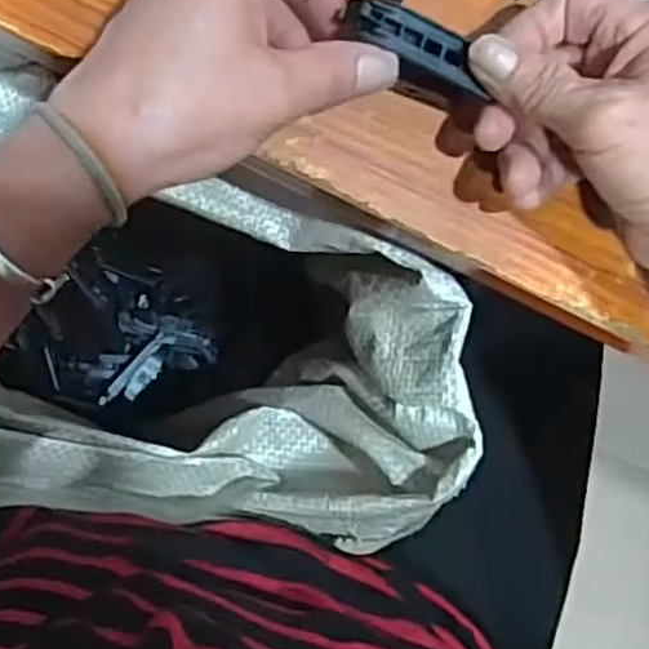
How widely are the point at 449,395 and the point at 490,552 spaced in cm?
12.1

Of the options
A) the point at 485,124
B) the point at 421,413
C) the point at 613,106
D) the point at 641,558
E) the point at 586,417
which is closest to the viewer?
the point at 613,106

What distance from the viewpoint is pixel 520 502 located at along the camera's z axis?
46.1 cm

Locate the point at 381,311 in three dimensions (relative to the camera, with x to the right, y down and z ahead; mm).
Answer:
(27, -9, 415)

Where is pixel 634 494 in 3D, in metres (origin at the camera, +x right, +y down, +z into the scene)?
(0.355, 0.191, 0.998)

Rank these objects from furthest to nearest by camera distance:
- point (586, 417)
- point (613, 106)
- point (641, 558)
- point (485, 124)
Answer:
point (641, 558), point (586, 417), point (485, 124), point (613, 106)

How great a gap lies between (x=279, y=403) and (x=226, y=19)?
261mm

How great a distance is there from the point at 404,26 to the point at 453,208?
8.2cm

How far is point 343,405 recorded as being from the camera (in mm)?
441

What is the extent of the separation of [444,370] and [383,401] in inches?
1.90

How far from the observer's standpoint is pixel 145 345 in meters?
0.63

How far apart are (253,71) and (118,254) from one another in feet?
1.43

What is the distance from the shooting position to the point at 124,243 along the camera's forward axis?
661mm

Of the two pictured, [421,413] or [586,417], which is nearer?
[421,413]

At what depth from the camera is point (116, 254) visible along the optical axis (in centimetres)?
65.5

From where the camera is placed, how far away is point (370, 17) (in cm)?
29.3

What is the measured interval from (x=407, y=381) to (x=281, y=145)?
13.5 centimetres

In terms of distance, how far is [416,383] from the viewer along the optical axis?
394 millimetres

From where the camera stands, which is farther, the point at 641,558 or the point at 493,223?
the point at 641,558

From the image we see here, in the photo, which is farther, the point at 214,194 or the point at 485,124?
the point at 214,194

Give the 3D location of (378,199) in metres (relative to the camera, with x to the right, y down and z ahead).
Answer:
(0.022, -0.055, 0.340)

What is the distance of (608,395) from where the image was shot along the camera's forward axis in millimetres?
981

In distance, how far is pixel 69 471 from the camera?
0.40 m
